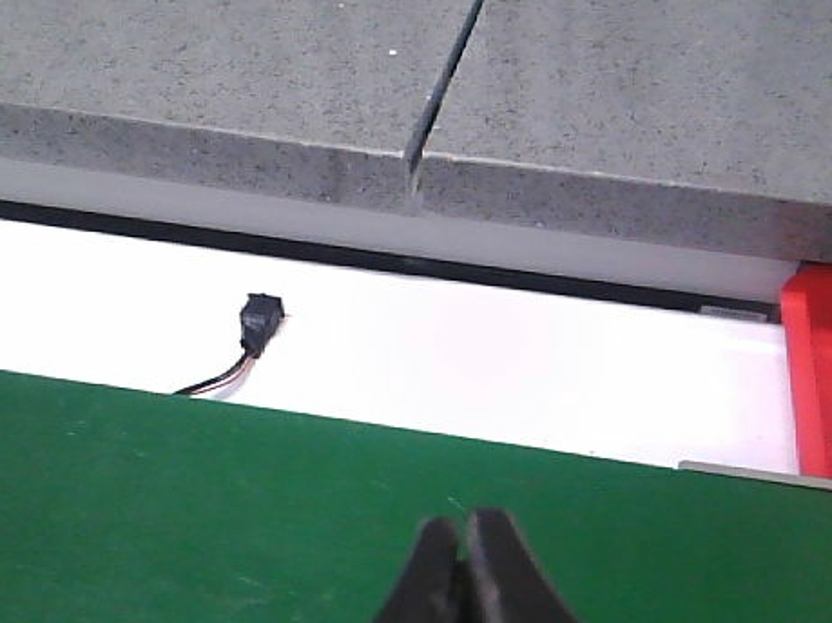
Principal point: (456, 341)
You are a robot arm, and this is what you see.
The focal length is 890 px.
How would the fingertips need to move, in cm along the camera axes x right, y down, z forward, to reach the small black connector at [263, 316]? Give x, y, z.

(-11.4, -4.7, 39.5)

